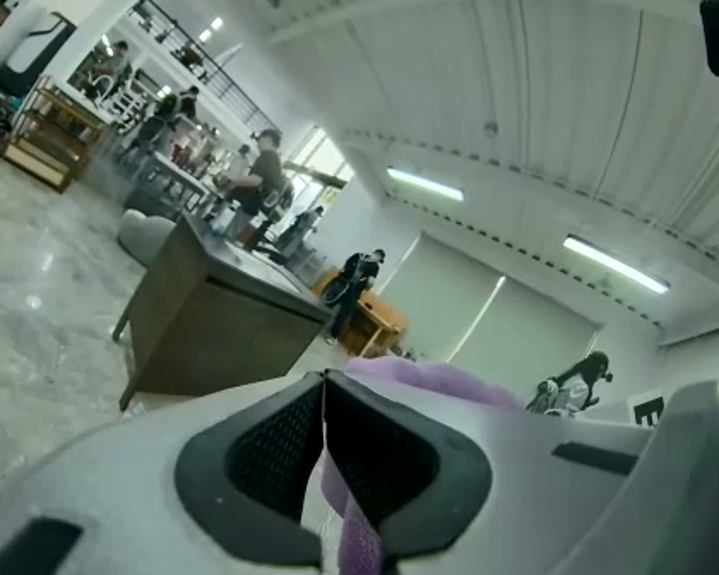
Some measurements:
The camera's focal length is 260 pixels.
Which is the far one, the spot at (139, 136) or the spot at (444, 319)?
spot at (444, 319)
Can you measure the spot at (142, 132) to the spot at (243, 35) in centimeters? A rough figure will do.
203
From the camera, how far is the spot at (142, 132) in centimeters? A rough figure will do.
249
